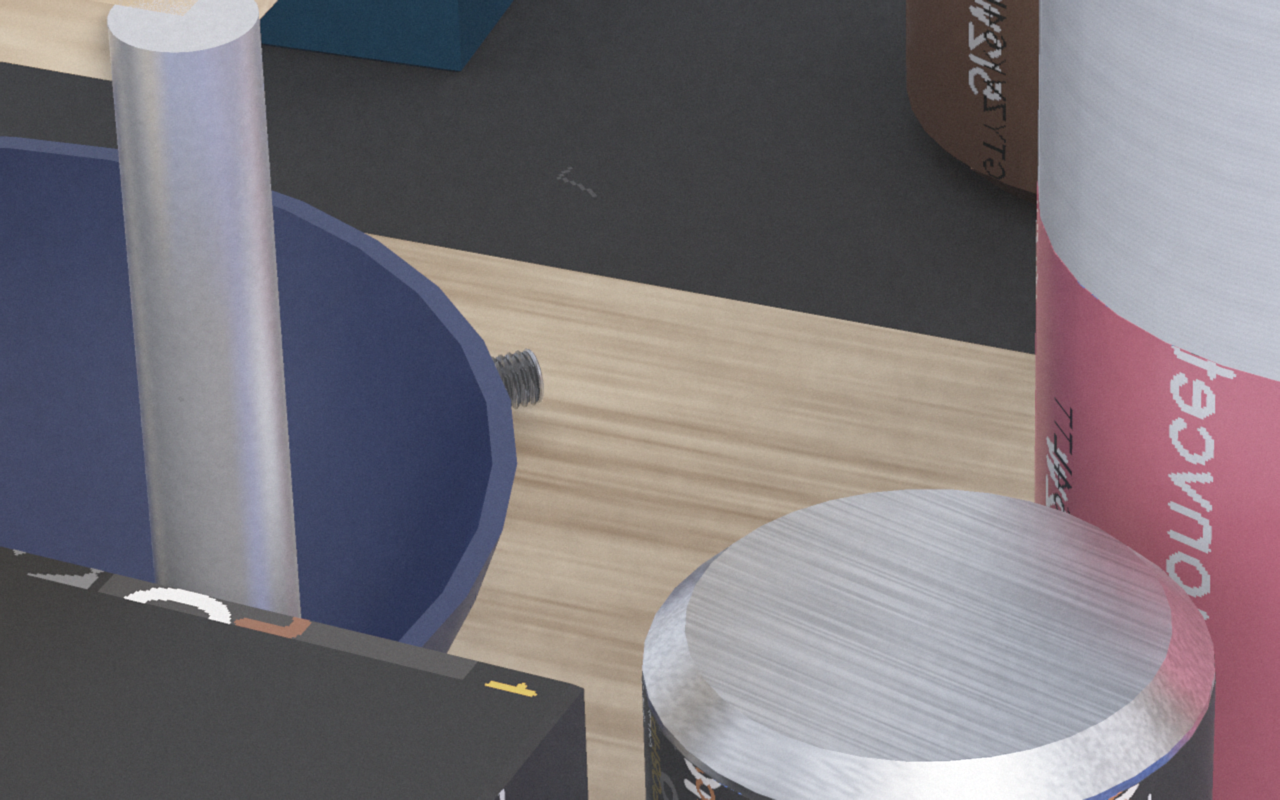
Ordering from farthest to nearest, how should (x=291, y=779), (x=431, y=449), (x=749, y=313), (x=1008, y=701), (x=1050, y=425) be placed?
(x=749, y=313) → (x=431, y=449) → (x=1050, y=425) → (x=1008, y=701) → (x=291, y=779)

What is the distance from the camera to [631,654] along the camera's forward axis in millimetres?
767

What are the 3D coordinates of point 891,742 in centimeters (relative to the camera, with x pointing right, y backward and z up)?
(2.3, -53.2, -3.1)

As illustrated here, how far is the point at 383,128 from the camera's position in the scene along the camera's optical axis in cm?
90.3

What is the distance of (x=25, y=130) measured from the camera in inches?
35.65

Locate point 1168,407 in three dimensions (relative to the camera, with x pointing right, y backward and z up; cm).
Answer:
(5.0, -56.1, -0.1)

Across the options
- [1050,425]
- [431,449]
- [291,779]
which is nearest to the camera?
[291,779]

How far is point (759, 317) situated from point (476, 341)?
107mm

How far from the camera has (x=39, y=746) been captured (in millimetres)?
497

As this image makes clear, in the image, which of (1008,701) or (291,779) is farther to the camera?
(1008,701)

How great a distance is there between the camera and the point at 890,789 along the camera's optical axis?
529mm

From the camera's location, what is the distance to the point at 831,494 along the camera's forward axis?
79.9 centimetres

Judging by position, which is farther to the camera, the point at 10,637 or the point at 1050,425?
the point at 1050,425

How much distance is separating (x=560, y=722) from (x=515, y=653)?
10.56 inches

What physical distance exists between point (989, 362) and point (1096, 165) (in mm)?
269

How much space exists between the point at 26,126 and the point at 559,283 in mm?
104

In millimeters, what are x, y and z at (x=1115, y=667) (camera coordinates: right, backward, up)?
(43, -541, -24)

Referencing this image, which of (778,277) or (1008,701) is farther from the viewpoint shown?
(778,277)

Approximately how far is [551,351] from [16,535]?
0.298 ft

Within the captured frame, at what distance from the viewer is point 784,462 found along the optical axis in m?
0.81

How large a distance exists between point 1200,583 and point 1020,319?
0.930ft

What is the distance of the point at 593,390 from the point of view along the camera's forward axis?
32.39 inches

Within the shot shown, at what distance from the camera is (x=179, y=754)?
49.6 cm
